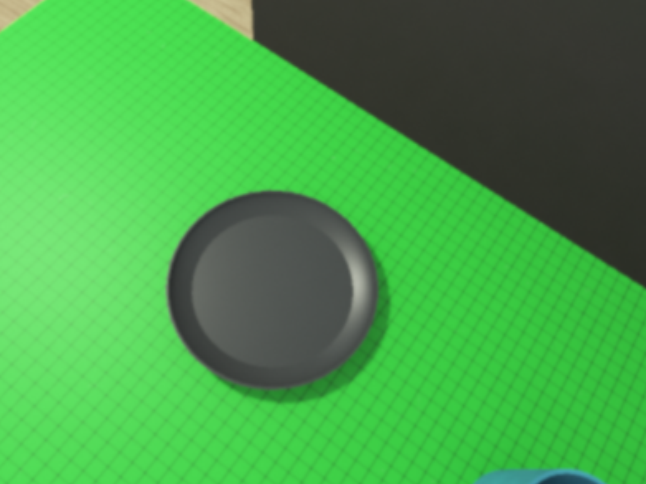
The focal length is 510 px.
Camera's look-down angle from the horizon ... 65 degrees
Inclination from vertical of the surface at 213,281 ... 90 degrees
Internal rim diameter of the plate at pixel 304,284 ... 0.19 meters
